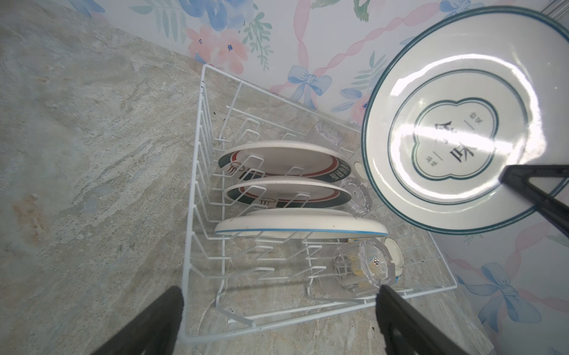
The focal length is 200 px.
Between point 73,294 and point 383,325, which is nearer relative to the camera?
point 383,325

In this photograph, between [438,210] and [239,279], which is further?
[239,279]

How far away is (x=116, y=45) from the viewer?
391 millimetres

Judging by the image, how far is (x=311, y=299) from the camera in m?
0.323

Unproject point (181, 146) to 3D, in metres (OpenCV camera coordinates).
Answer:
(-0.174, -0.059, 0.350)

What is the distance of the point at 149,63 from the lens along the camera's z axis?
0.409 metres

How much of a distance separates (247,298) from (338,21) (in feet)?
1.958

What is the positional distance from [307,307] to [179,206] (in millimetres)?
246

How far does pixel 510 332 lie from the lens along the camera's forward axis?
542mm

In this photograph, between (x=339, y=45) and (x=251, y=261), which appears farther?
(x=339, y=45)

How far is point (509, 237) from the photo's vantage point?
566mm

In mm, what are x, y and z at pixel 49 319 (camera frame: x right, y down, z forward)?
(-218, 122, 187)

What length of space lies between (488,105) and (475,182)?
0.228ft

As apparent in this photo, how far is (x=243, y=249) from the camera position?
313mm

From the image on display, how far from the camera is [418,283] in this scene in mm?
490

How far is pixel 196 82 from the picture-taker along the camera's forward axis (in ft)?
1.484

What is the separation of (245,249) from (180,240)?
9.5 cm

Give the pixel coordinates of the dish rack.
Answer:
(197, 184)

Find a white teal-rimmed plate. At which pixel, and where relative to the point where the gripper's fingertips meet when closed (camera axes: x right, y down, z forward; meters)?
(455, 123), offset (0.180, -0.107, 0.107)
